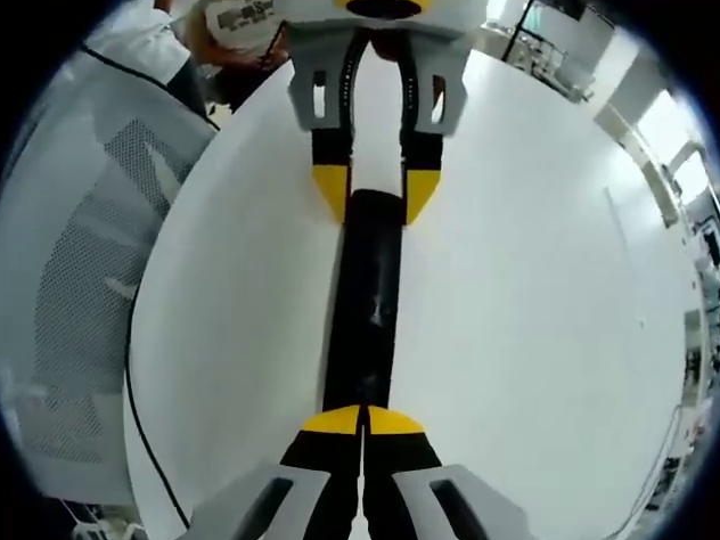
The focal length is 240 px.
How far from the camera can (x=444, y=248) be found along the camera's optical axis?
0.554ft

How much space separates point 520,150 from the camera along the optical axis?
8.62 inches

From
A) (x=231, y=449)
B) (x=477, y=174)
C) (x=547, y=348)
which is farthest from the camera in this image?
(x=477, y=174)

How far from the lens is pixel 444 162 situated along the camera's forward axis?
0.199m

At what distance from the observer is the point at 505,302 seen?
15.7cm

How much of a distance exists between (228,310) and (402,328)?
0.394 ft

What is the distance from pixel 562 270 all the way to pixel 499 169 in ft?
0.390

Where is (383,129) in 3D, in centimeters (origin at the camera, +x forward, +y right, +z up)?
(21.1, 2.3, 14.1)

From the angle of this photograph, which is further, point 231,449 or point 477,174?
point 477,174

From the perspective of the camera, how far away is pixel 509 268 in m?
0.166

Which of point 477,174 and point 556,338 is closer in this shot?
point 556,338

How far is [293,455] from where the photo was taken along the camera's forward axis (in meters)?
0.057

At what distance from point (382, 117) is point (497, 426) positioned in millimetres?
298

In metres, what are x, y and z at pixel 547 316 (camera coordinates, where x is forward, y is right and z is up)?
(0.154, 0.157, -0.035)

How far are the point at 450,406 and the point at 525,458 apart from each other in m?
0.099

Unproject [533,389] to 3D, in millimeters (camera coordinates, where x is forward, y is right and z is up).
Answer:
(134, 136, -90)

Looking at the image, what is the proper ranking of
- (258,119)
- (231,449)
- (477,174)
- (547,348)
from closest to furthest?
1. (231,449)
2. (547,348)
3. (477,174)
4. (258,119)

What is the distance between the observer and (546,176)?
8.24 inches

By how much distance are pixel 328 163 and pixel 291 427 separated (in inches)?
6.43

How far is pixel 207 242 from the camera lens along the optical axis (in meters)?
0.166

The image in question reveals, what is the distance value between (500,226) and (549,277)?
66mm

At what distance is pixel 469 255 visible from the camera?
168 millimetres

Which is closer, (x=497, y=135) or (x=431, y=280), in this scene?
(x=431, y=280)
